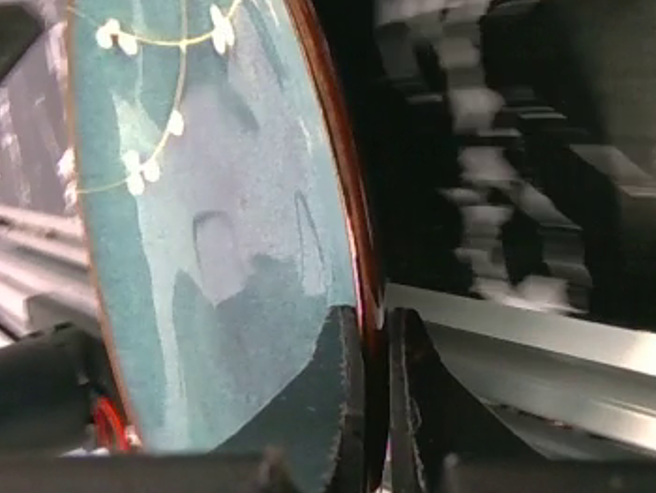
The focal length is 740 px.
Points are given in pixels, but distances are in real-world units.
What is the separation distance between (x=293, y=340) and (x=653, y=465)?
180mm

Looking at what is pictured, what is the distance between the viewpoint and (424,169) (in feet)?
0.564

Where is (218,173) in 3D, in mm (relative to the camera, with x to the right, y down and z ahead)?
(-33, -22, 227)

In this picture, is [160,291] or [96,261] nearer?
[160,291]

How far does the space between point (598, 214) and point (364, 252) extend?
45mm

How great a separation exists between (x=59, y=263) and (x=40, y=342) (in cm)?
8.6

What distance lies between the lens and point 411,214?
179 millimetres

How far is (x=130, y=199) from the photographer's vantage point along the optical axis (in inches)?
10.98

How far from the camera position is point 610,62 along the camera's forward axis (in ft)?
0.415

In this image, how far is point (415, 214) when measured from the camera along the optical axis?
0.583ft

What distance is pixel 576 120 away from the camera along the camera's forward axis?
0.134m

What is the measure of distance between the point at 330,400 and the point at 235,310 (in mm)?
145

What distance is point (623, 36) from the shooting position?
4.85 inches

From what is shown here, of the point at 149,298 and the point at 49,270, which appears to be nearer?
the point at 149,298

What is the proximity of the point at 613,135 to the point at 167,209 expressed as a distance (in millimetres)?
170

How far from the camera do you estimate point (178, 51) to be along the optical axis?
8.94 inches

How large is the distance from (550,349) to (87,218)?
8.07 inches

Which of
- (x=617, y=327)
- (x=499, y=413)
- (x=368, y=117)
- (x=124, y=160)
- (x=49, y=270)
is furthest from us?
(x=49, y=270)

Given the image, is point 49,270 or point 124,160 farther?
point 49,270

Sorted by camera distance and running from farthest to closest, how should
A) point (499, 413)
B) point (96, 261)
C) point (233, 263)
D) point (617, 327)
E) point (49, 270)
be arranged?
point (49, 270), point (96, 261), point (233, 263), point (617, 327), point (499, 413)

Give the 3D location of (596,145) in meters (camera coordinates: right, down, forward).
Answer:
(0.050, -0.019, 0.132)

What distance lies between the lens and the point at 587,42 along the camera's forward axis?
12.9 cm

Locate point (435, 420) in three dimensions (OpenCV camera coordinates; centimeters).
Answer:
(1.3, 2.1, 8.9)
